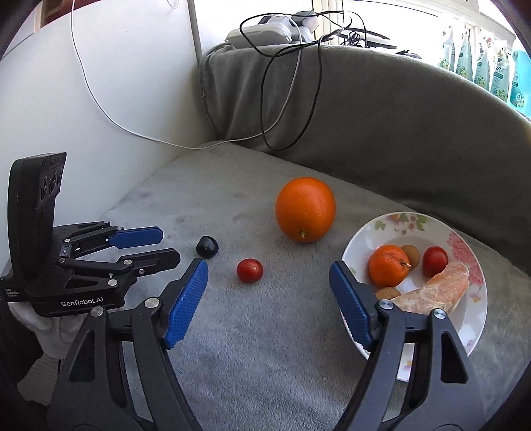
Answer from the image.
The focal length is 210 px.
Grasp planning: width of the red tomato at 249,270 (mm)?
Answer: 25
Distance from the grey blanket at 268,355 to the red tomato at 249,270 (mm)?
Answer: 81
